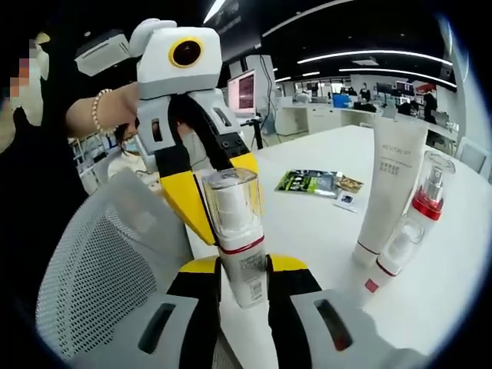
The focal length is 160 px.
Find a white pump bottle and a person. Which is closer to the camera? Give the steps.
White pump bottle: at (237, 237), depth ≈ 8.8 cm
Person: at (131, 151), depth ≈ 72.8 cm
Compare the depths: 8.8 < 72.8
Closer: white pump bottle
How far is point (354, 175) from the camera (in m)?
0.368
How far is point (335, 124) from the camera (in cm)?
222.3
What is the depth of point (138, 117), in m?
0.105
